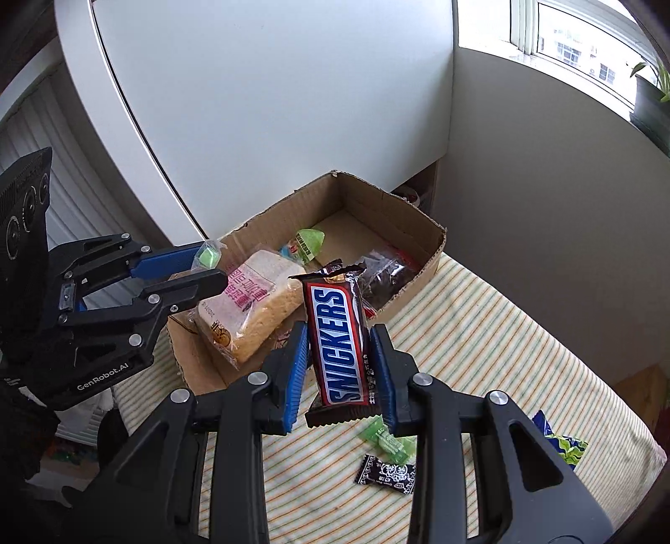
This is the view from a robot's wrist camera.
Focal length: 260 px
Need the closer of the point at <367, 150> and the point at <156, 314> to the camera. the point at <156, 314>
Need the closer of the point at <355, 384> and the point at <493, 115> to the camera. the point at <355, 384>
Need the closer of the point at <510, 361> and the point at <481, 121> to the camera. the point at <510, 361>
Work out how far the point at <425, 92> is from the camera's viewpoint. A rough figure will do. 43 cm
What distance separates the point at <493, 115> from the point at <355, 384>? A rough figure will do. 62 cm
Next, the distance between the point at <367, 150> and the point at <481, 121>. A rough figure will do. 32 cm
